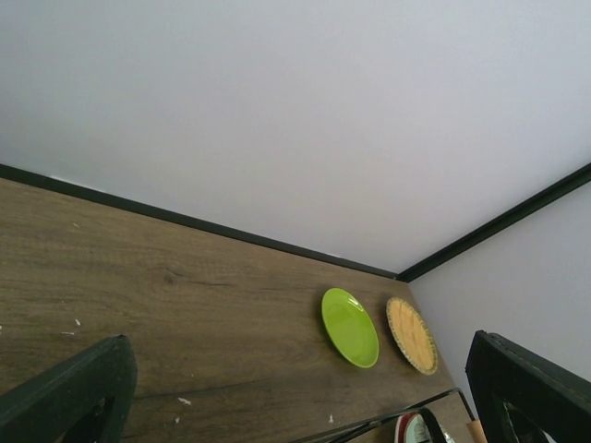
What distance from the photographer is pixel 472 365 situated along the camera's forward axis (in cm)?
9.4

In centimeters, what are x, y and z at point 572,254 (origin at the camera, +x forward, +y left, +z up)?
(81.0, -62.0, -6.7)

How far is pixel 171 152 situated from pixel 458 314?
823 mm

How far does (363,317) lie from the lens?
706 mm

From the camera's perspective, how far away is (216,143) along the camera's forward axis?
0.472 metres

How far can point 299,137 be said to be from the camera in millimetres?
508

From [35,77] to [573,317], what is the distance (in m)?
1.018

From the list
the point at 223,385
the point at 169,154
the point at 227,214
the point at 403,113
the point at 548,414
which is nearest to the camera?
the point at 548,414

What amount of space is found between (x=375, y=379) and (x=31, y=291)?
539 mm

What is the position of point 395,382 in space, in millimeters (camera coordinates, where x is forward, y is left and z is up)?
(684, -183, -300)

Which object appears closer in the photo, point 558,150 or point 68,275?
point 68,275

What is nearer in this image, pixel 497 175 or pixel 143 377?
pixel 143 377

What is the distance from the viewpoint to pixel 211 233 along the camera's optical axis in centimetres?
58.7

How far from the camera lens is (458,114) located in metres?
0.565

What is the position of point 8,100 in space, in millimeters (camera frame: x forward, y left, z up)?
(351, 285, 122)

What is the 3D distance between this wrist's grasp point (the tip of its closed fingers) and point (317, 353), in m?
0.508

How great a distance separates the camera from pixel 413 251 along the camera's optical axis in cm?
94.8

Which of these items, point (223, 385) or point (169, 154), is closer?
point (223, 385)

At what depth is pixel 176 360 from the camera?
15.64 inches

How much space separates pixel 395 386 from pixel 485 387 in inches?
26.03

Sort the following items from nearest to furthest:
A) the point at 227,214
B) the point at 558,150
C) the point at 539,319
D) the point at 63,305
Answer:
the point at 63,305
the point at 227,214
the point at 558,150
the point at 539,319

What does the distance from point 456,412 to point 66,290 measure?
2.627ft

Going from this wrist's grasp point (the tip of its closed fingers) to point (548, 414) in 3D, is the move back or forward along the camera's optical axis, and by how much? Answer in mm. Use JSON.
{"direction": "back", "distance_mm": 29}

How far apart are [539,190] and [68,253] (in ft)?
3.186

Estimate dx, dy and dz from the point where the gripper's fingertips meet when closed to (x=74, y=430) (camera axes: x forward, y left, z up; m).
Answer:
(-0.017, 0.050, -0.010)

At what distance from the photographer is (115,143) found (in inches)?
16.81

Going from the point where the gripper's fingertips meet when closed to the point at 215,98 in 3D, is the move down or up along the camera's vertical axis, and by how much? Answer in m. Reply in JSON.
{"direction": "up", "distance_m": 0.181}
